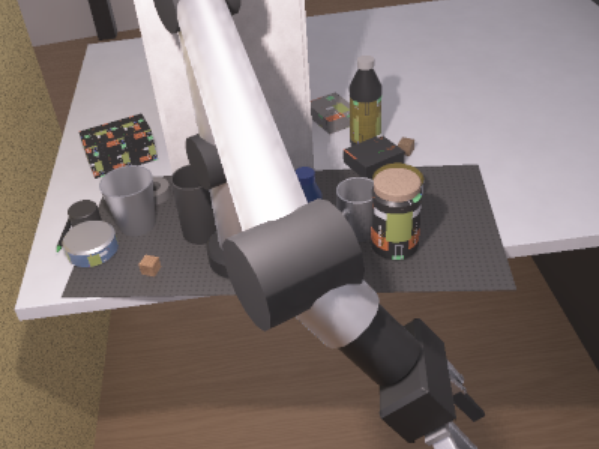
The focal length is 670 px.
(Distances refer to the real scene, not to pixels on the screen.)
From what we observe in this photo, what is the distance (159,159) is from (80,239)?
284 mm

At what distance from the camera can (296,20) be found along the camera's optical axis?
981 mm

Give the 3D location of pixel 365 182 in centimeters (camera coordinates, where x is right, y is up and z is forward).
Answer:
(10.5, 6.7, 107.2)

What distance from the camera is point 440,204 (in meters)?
1.130

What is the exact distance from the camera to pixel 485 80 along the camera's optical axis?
1441 mm

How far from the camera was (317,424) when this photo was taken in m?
1.847

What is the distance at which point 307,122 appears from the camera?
3.590ft

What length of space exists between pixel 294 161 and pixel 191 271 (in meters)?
0.259

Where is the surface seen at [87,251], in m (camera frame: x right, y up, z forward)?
(-0.334, -0.043, 1.041)

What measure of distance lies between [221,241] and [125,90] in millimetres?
669

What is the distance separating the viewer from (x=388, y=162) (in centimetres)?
119.9

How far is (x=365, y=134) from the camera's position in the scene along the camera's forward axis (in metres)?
1.242

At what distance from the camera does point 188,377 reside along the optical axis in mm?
1990

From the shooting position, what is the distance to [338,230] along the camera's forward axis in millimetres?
504

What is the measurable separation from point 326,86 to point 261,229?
1.016 meters

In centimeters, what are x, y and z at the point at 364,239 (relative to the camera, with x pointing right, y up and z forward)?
(10.2, -2.4, 106.9)

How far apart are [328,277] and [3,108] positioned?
121.1 cm
